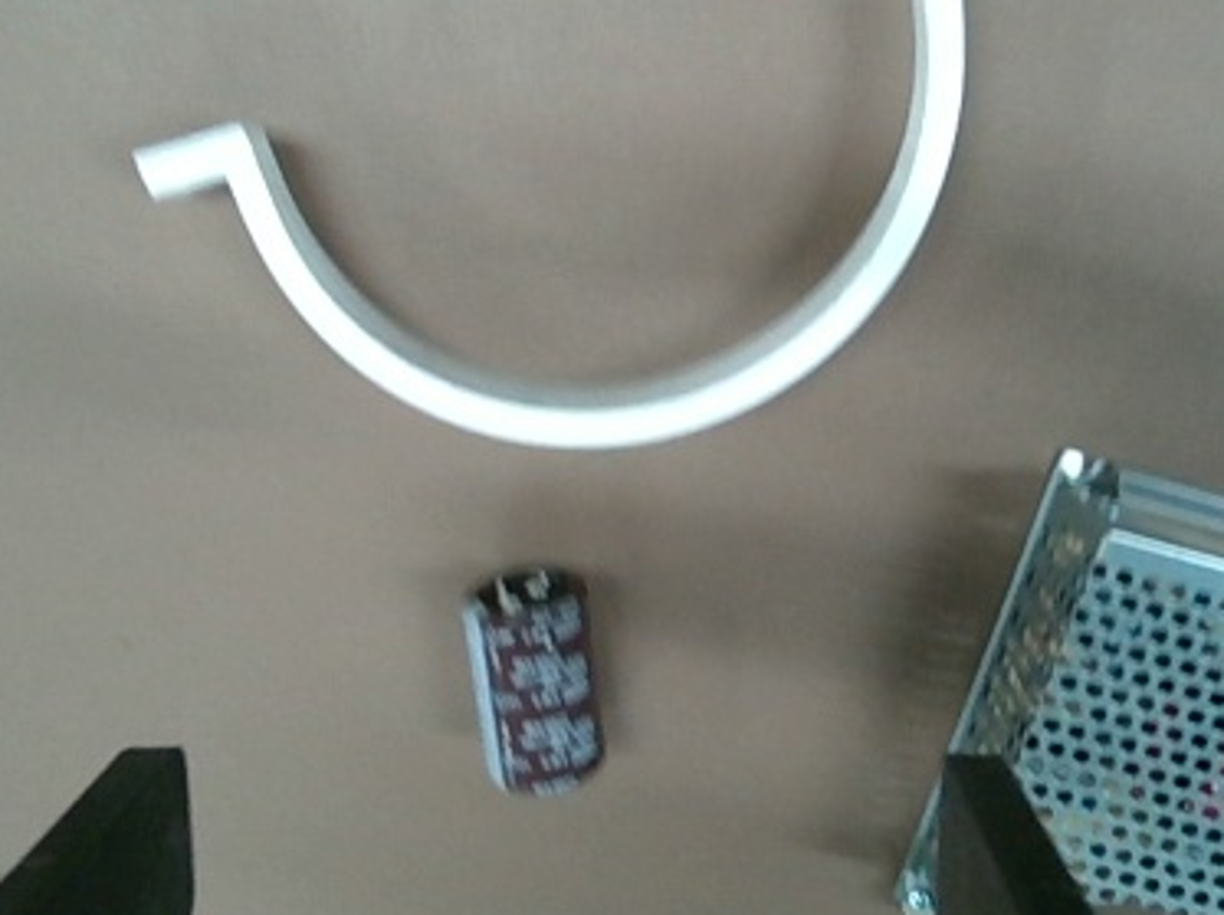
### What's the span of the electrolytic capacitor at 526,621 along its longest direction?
close to 5.4 cm

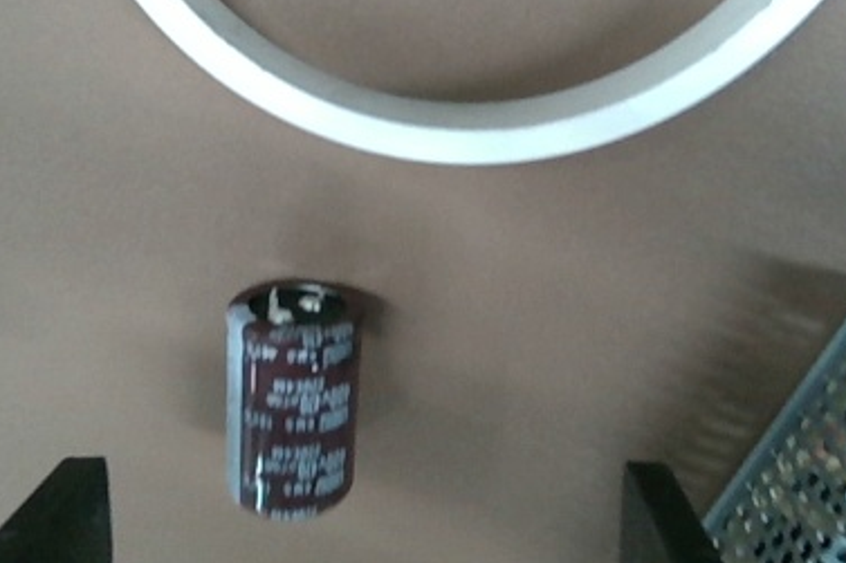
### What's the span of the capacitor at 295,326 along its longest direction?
close to 5.3 cm

